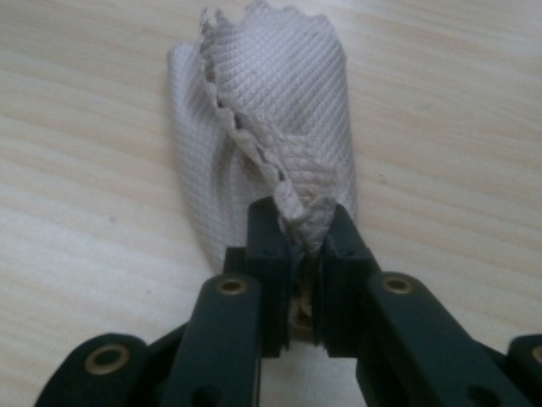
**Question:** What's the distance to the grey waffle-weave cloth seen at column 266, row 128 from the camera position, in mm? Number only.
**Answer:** 106

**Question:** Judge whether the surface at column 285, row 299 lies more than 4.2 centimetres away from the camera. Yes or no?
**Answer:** yes

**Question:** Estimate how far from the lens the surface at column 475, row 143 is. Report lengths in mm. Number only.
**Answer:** 161

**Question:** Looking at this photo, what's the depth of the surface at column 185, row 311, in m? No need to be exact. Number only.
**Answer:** 0.11

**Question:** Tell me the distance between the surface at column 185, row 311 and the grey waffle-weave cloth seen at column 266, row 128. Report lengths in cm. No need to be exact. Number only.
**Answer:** 6

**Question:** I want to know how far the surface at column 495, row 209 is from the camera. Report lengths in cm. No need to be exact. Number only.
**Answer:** 14

